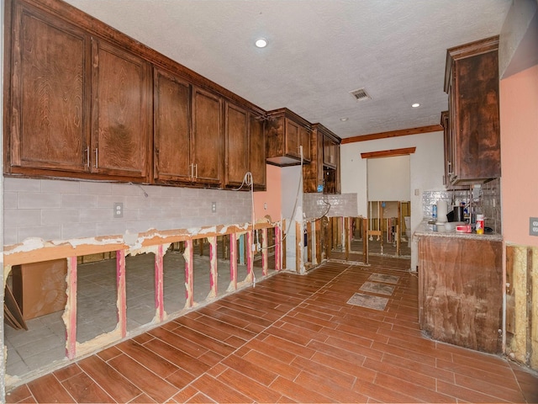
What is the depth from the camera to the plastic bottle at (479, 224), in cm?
231.4
